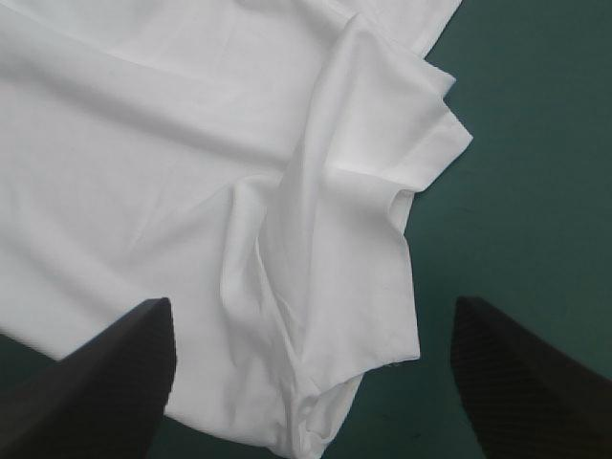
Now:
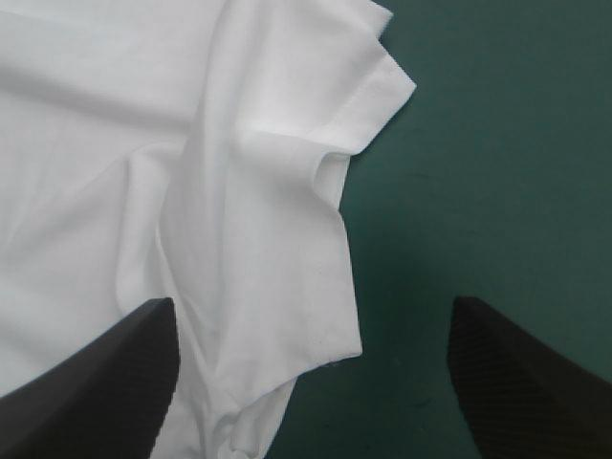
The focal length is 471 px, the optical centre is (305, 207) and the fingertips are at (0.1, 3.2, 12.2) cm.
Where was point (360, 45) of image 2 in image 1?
[428, 103]
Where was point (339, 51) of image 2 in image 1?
[410, 107]
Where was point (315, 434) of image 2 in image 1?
[377, 423]
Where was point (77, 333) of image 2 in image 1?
[186, 323]
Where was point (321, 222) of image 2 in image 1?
[389, 246]
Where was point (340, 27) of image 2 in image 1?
[412, 89]
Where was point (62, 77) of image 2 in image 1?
[180, 118]
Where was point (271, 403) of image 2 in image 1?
[341, 393]
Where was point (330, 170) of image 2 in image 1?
[399, 203]
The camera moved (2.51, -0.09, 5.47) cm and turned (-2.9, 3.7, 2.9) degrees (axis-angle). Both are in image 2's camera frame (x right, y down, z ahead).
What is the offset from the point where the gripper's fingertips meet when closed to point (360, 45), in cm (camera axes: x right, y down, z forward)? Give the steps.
Match in image 1: (428, 103)
Lens distortion: small
With the camera's turn undone = (428, 103) rotated by (2.9, -3.7, -2.9) degrees = (391, 74)
Shift in x = 391 - 360 = 31 px
Pixels from centre = 391 - 305 = 86 px
Depth = (focal length × move right - pixels from centre × move ahead) / shift = (471 × 2.51 - 86 × 5.47) / 31 = (1182.21 - 470.42) / 31 = 711.79 / 31 = 23.0 cm
Right of the camera = (x - centre x) × depth / focal length = (360 - 305) × 23.0 / 471 = 2.7 cm
Down from the camera = (y - centre y) × depth / focal length = (45 - 207) × 23.0 / 471 = -7.9 cm
Offset = (right, down, depth) - fingertips = (2.7, -7.9, 23.0) - (0.1, 3.2, 12.2) = (2.6, -11.1, 10.8) cm
Between the fingers? no
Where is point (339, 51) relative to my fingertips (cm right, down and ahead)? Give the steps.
Match in image 1: (410, 107)
Lens distortion: small
With the camera's turn undone = (410, 107) rotated by (2.9, -3.7, -2.9) degrees = (374, 79)
Shift in x = 374 - 339 = 35 px
Pixels from centre = 374 - 305 = 69 px
Depth = (focal length × move right - pixels from centre × move ahead) / shift = (471 × 2.51 - 69 × 5.47) / 35 = (1182.21 - 377.43) / 35 = 804.78 / 35 = 23.0 cm
Right of the camera = (x - centre x) × depth / focal length = (339 - 305) × 23.0 / 471 = 1.7 cm
Down from the camera = (y - centre y) × depth / focal length = (51 - 207) × 23.0 / 471 = -7.6 cm
Offset = (right, down, depth) - fingertips = (1.7, -7.6, 23.0) - (0.1, 3.2, 12.2) = (1.6, -10.8, 10.8) cm
Between the fingers? no
